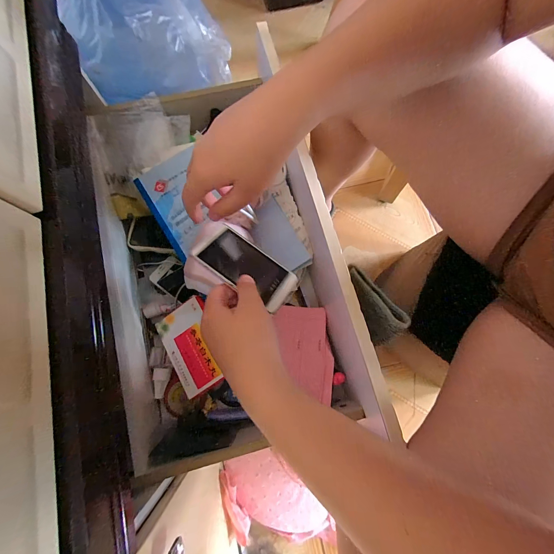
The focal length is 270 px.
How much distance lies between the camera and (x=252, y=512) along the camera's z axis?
0.534m

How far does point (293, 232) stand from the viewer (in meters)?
0.422

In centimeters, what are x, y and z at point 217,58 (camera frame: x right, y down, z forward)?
(-10.0, -36.4, 44.7)

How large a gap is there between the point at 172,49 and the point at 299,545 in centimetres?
97.9

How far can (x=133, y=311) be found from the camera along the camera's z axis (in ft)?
1.442

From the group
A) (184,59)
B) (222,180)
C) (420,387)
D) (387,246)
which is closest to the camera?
(222,180)

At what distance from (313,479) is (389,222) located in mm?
685

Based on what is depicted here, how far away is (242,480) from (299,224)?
50.9cm

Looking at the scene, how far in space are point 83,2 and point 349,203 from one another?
62.7 centimetres

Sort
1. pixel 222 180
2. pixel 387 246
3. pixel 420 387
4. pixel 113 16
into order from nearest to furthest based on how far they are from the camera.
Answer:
pixel 222 180, pixel 113 16, pixel 420 387, pixel 387 246

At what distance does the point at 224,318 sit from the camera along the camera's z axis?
24.4 cm

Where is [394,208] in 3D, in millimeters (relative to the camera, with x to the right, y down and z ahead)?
(324, -188, 736)

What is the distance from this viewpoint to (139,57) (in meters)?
0.410

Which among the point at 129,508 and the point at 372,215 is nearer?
the point at 129,508

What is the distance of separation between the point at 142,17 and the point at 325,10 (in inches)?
29.43

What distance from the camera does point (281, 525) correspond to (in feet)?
1.788

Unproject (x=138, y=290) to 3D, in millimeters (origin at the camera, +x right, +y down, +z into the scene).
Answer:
(-229, 22, 442)

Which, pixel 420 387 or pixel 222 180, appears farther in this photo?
pixel 420 387

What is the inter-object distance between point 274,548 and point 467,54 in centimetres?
88.1

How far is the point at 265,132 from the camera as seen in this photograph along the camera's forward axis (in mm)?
204

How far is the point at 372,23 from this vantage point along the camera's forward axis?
0.198 metres

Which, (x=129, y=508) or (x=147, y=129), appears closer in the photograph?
(x=129, y=508)

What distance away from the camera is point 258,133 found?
0.205m
